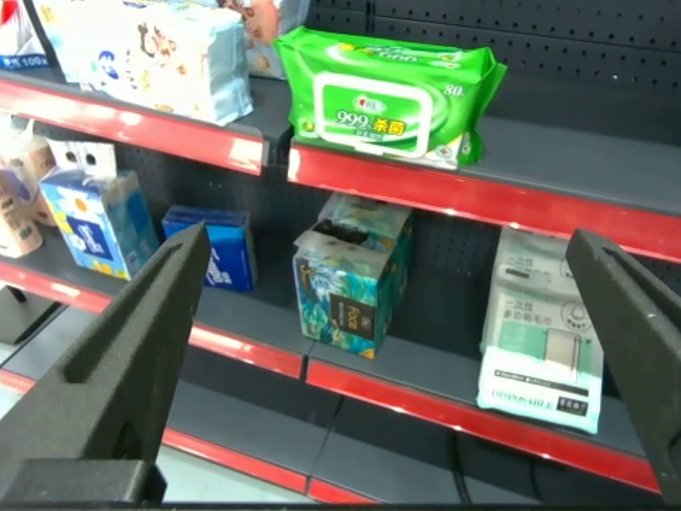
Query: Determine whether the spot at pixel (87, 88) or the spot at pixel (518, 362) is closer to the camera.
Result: The spot at pixel (87, 88)
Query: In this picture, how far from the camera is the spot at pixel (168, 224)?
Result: 0.785 m
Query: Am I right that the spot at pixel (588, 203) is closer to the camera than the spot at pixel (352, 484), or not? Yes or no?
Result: Yes
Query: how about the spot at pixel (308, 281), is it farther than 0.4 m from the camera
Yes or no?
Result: Yes
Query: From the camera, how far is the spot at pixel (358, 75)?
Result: 0.424 m
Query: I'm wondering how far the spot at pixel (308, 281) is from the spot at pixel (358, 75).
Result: 0.335 m
